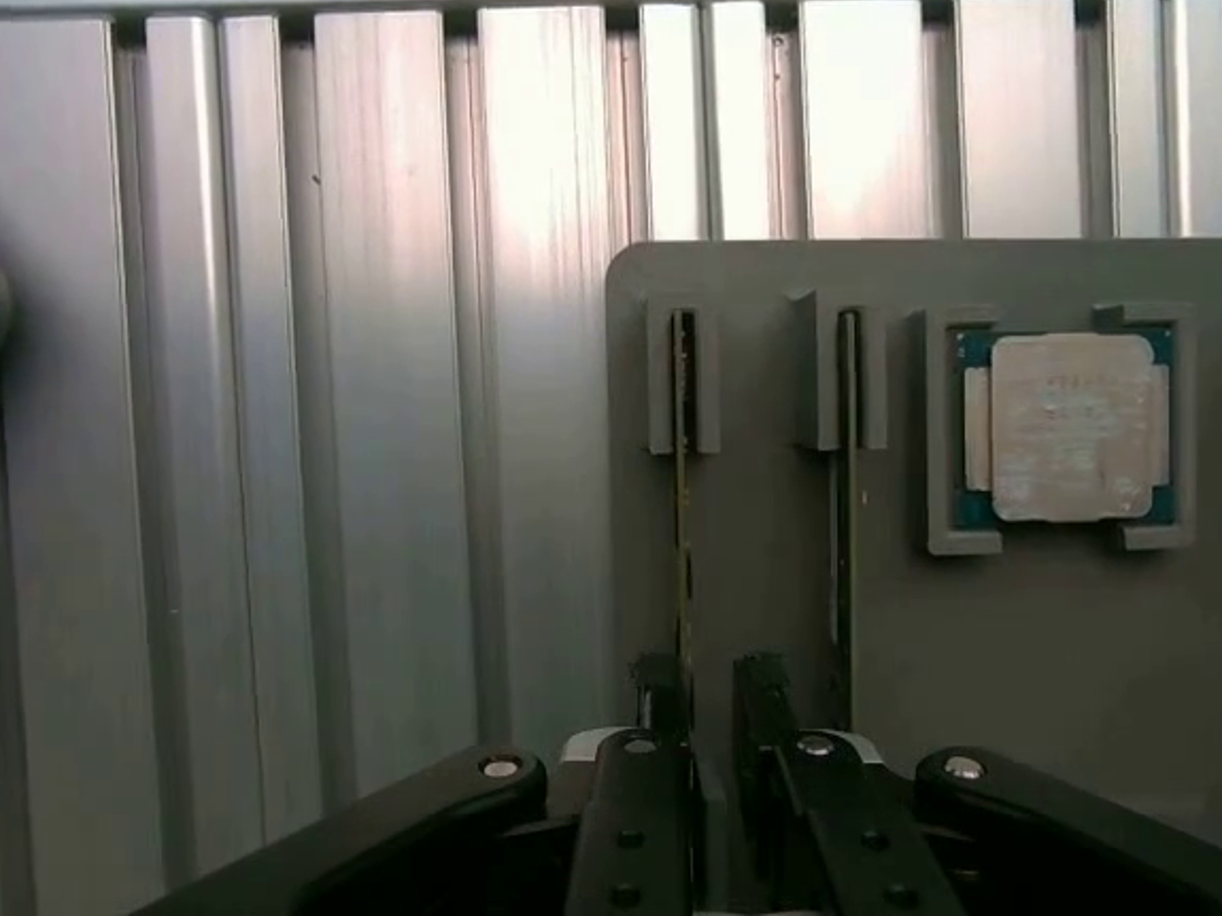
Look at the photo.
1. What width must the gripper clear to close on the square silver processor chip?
Approximately 41 mm
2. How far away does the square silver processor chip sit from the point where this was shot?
Approximately 191 mm
